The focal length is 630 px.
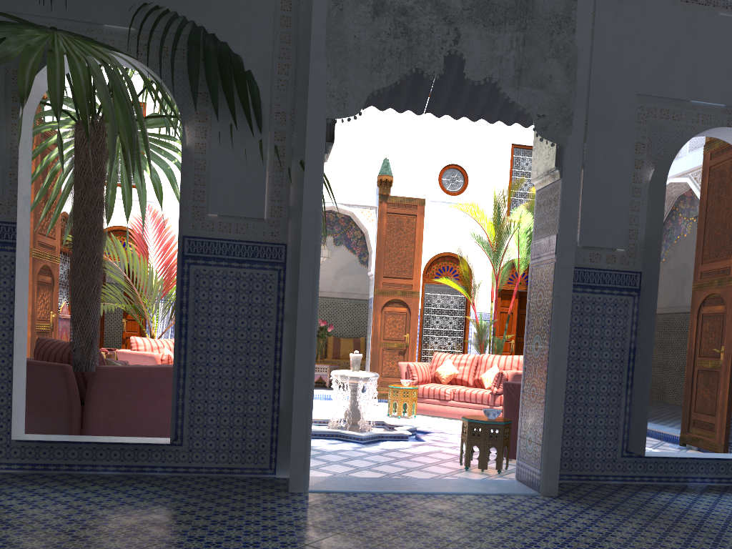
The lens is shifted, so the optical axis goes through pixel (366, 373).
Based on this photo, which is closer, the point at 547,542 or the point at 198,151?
the point at 547,542

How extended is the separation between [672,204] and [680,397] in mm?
3770

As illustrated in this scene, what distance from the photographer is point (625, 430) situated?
10.7 feet

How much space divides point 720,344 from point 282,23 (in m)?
3.96

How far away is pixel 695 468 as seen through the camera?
3353 millimetres

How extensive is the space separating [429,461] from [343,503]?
5.17ft

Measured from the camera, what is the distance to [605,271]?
10.5ft

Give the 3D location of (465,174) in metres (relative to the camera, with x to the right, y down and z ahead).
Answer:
(1.23, -2.48, 7.78)

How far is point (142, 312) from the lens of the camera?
20.7 ft

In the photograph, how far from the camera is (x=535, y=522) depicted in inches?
96.5

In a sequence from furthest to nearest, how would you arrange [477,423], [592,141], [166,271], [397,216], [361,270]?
1. [361,270]
2. [397,216]
3. [166,271]
4. [477,423]
5. [592,141]

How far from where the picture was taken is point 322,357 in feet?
28.1

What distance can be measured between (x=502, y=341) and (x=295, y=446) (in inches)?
201

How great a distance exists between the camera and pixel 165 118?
3670 millimetres

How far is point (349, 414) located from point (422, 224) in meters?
3.37

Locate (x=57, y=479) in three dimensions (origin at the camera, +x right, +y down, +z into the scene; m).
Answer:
(-1.34, 0.46, 2.72)

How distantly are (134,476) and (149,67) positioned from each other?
1835 millimetres

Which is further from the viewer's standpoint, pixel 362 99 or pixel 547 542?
pixel 362 99

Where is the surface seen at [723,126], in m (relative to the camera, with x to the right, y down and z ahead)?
(1.86, -1.28, 3.26)

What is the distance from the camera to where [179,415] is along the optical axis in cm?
290

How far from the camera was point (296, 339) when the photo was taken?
2.68 meters

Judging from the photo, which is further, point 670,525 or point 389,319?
point 389,319

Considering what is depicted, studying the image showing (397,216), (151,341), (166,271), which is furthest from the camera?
(397,216)
